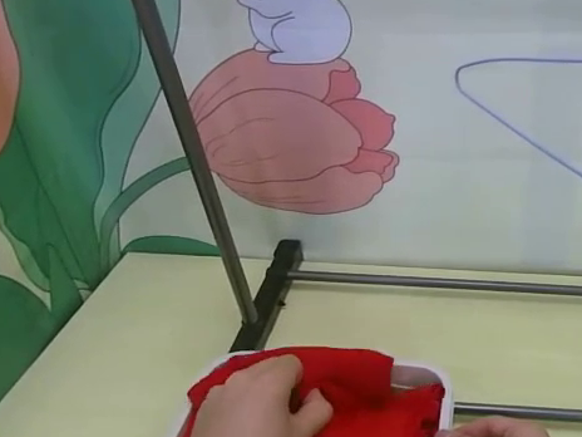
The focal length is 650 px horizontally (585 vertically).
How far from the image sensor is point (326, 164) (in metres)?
0.753

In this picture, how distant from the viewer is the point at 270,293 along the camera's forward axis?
0.773m

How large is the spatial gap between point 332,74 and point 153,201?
40.7 centimetres

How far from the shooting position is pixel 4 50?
2.360 ft

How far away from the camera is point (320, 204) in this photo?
31.58 inches

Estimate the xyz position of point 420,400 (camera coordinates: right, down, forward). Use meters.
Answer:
(0.105, 0.164, 0.522)

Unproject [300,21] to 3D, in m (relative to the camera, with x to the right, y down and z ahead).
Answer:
(0.010, -0.216, 0.648)

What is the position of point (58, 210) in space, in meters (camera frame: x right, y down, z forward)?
(-0.255, -0.012, 0.823)

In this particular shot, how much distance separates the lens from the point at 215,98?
736 mm

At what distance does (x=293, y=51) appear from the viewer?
67.0 cm

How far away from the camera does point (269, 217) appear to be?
844mm

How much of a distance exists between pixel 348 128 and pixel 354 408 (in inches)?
13.20

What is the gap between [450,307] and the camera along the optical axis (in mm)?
735

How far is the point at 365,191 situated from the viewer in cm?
76.7
